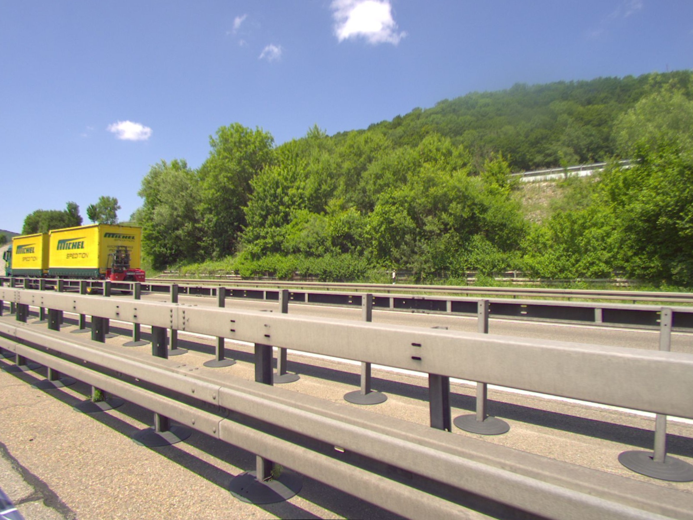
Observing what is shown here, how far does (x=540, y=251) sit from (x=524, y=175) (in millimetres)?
14967

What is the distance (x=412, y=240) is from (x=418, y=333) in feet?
51.1

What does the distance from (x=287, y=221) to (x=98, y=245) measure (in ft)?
45.1

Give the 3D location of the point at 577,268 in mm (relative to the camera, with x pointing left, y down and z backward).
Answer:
(-10529, 367, -20622)

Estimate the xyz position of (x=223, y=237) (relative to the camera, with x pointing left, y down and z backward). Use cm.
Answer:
(1072, -190, -3693)

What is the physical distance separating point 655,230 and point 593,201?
5624 millimetres

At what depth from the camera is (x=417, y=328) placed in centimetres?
1106

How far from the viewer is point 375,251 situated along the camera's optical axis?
2668cm

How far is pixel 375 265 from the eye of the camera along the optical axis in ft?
87.4

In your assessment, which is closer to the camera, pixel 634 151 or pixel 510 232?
pixel 510 232

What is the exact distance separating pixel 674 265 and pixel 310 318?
49.5 feet

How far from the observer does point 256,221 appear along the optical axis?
32365mm

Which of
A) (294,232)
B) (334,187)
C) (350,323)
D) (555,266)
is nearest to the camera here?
(350,323)

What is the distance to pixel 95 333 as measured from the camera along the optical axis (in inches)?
372

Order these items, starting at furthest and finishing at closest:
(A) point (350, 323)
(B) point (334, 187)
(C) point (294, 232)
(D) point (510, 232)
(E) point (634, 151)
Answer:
(B) point (334, 187)
(C) point (294, 232)
(E) point (634, 151)
(D) point (510, 232)
(A) point (350, 323)

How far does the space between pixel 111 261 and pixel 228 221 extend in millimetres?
15181

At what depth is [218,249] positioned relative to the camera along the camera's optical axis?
1487 inches

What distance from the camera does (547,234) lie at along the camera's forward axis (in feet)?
72.6

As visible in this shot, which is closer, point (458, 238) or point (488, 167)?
point (458, 238)

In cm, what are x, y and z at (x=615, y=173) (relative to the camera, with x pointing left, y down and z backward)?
(-1329, -417, -2245)

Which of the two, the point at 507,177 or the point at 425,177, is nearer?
the point at 425,177

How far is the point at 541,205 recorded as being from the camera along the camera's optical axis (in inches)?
1167

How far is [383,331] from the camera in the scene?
10441mm
